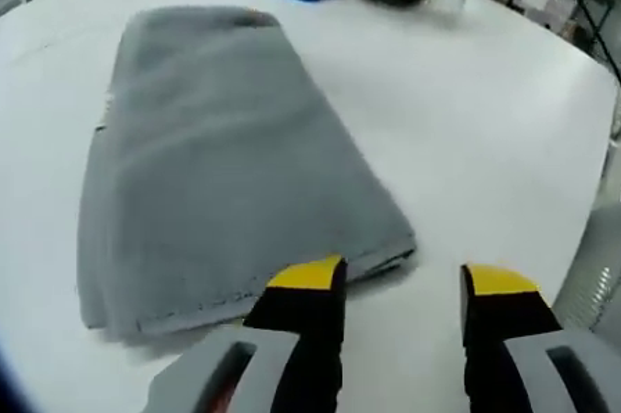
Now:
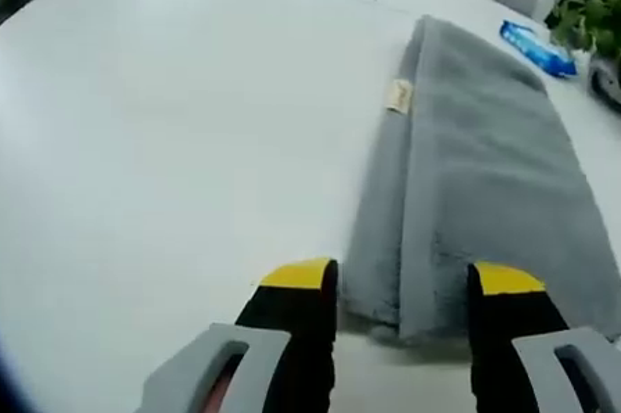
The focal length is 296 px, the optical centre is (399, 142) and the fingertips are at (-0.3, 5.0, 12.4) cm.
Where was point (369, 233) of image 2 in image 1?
[89, 251]
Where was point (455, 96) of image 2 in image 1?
[152, 84]
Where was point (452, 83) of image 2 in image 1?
[151, 73]
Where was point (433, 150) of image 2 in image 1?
[117, 150]
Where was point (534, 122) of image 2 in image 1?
[255, 61]
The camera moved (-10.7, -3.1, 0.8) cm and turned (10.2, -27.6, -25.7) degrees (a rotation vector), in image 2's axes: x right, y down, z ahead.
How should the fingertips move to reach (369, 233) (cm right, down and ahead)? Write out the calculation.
In image 1: (89, 251)
Lens distortion: too large to triangulate
Estimated depth: about 13.1 cm
Right of the camera: about -1.4 cm
Down from the camera: about 4.2 cm
From the fingertips = (right, down, depth) - fingertips = (-1.4, 4.2, 13.1) - (-0.3, 5.0, 12.4) = (-1.1, -0.8, 0.7) cm
If I closed now, would that point be between the fingertips? maybe
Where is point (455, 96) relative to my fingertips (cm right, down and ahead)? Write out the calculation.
In image 1: (152, 84)
Lens distortion: too large to triangulate
Estimated depth: about 22.8 cm
Right of the camera = (x - centre x) * depth / focal length = (455 - 399) * 22.8 / 296 = 4.3 cm
Down from the camera = (y - centre y) * depth / focal length = (96 - 142) * 22.8 / 296 = -3.5 cm
From the fingertips = (right, down, depth) - fingertips = (4.3, -3.5, 22.8) - (-0.3, 5.0, 12.4) = (4.6, -8.5, 10.4) cm
If I closed now, would that point be between the fingertips? no
